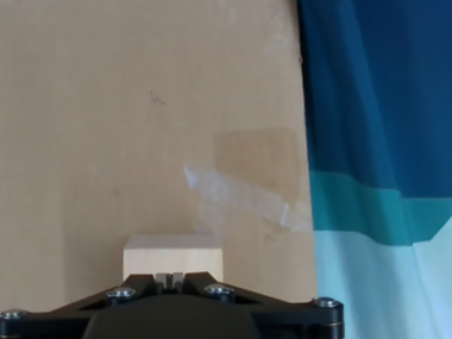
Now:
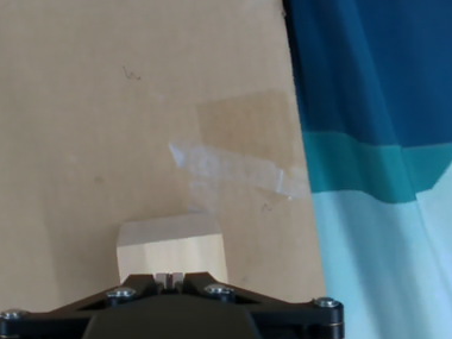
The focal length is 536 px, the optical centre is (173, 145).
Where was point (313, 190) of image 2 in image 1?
[315, 228]
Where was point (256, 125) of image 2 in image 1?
[266, 159]
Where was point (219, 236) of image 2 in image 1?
[220, 251]
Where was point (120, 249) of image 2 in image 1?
[127, 252]
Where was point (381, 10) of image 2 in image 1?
[392, 67]
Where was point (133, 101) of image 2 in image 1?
[156, 124]
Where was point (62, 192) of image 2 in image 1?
[80, 199]
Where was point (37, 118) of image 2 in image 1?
[67, 129]
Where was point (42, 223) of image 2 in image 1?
[58, 226]
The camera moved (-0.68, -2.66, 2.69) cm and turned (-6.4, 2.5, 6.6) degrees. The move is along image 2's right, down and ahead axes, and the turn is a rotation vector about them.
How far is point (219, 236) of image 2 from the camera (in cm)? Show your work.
In image 1: (220, 251)
Lens distortion: small
With the camera's turn undone = (220, 251) rotated by (6.4, -2.5, -6.6) degrees = (204, 185)
Parallax in y = 185 - 236 = -51 px
Pixels from centre = 185 - 145 = 40 px
Depth = (focal length × move down - pixels from centre × move ahead) / parallax = (536 × (-2.66) - 40 × 2.69) / (-51) = (-1425.76 - 107.6) / (-51) = -1533.36 / (-51) = 30.1 cm
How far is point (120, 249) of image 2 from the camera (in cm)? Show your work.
In image 1: (127, 252)
Lens distortion: small
With the camera's turn undone = (127, 252) rotated by (6.4, -2.5, -6.6) degrees = (113, 197)
Parallax in y = 197 - 249 = -52 px
Pixels from centre = 197 - 145 = 52 px
Depth = (focal length × move down - pixels from centre × move ahead) / parallax = (536 × (-2.66) - 52 × 2.69) / (-52) = (-1425.76 - 139.88) / (-52) = -1565.64 / (-52) = 30.1 cm
